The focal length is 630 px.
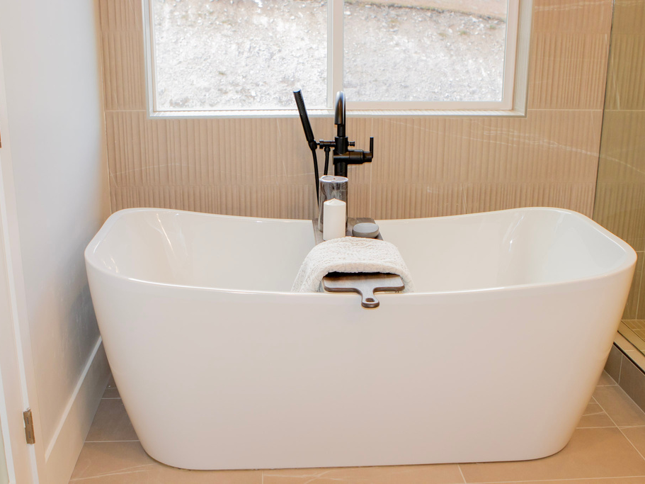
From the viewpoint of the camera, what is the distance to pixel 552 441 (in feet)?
6.42

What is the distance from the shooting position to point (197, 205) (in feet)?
8.54

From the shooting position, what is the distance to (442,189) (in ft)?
8.69

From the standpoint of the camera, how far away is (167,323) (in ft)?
5.54

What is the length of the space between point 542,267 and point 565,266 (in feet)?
0.35

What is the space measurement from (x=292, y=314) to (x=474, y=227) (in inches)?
43.2

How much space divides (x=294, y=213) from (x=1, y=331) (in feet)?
4.51

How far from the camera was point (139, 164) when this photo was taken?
2.54m

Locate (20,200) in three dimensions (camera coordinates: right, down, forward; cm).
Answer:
(-77, -11, 160)

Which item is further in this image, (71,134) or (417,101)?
(417,101)

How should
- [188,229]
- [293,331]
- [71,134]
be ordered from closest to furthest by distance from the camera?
[293,331] < [71,134] < [188,229]

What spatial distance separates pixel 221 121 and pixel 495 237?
1.19 m

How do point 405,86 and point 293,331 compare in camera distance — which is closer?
point 293,331

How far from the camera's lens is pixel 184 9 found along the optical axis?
252 centimetres

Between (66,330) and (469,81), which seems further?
(469,81)

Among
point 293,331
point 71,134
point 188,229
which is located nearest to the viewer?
point 293,331

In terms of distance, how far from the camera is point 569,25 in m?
2.50

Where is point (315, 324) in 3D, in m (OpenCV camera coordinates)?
(-0.02, 0.22, 1.69)

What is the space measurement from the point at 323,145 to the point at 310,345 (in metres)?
0.95

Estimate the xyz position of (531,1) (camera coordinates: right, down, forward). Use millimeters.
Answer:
(830, -953, 2492)

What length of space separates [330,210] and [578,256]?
90 cm

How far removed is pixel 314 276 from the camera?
1.83 metres

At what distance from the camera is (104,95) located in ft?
8.04
